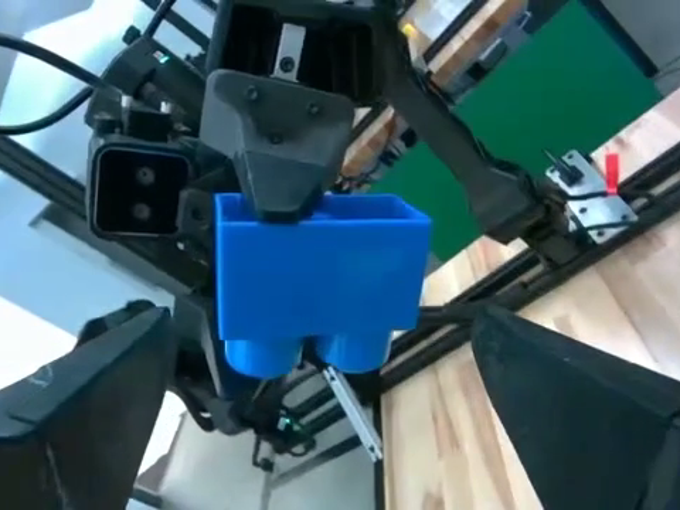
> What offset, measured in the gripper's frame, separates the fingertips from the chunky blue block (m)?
left 0.002 meters / up 0.001 meters / forward 0.029 meters
